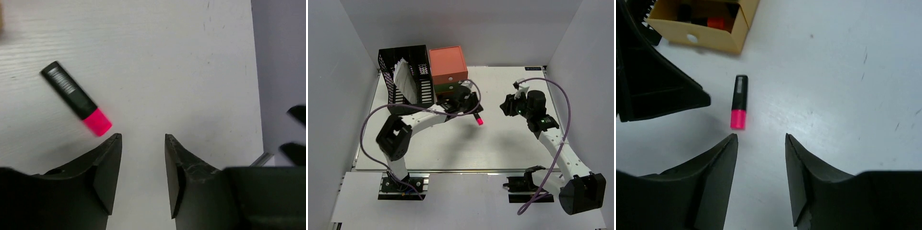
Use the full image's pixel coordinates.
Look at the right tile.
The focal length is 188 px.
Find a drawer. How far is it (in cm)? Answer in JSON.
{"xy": [697, 29], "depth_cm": 33.9}
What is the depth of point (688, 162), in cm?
8.9
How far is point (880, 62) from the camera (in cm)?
34.0
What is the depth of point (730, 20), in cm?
40.5
